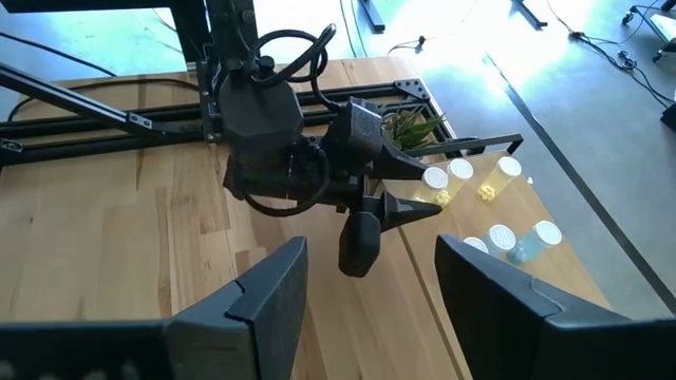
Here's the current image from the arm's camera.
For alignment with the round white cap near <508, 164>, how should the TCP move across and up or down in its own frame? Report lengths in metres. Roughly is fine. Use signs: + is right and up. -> [0.17, -0.05]
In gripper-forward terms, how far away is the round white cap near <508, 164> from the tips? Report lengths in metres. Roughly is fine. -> 0.27
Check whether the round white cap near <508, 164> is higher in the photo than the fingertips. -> yes
